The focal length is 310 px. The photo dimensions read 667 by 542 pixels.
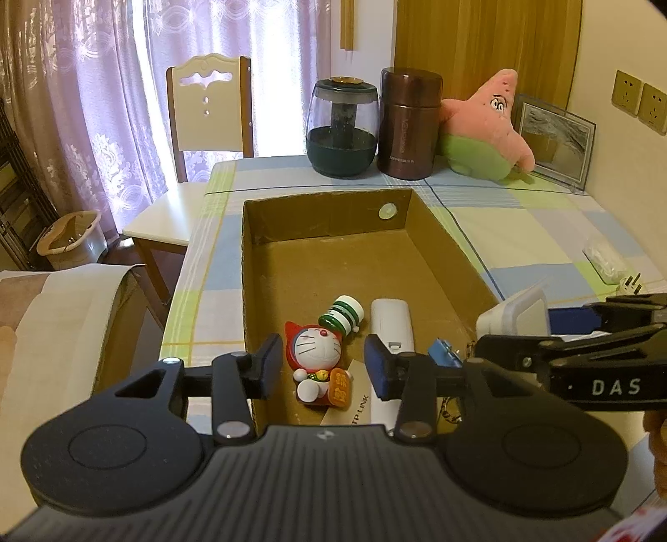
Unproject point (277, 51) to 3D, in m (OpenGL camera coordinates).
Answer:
(-0.200, 0.917, -1.099)

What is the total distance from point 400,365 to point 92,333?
743mm

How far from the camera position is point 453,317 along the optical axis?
0.30 meters

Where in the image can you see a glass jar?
(342, 125)

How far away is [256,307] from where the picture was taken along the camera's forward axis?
295 mm

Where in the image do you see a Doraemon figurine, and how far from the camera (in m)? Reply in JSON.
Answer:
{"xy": [317, 359], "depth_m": 0.226}

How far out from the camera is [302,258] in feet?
1.20

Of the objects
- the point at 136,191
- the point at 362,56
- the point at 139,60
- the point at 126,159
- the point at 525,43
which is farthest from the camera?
the point at 136,191

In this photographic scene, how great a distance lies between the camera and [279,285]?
0.33 metres

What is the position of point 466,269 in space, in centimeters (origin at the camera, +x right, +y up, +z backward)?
(13.9, -0.4, -28.4)

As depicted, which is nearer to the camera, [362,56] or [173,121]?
[362,56]

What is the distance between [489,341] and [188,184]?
1.32 m

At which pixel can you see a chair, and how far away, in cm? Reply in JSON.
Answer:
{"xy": [209, 113], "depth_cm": 101.2}

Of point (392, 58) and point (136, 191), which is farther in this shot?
point (136, 191)

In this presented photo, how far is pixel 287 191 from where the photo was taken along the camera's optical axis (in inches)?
19.03

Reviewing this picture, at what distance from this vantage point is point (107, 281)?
27.05 inches

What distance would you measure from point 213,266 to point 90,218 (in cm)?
153.2

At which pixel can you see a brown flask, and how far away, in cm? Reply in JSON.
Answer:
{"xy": [411, 125], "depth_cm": 46.7}

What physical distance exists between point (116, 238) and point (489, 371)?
6.240 feet

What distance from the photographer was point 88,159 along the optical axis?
47.09 inches

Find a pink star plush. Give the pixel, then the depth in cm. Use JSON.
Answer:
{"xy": [488, 129], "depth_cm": 46.3}

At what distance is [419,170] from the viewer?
519 millimetres

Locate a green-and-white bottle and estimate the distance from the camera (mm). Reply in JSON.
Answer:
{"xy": [342, 317], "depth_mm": 268}
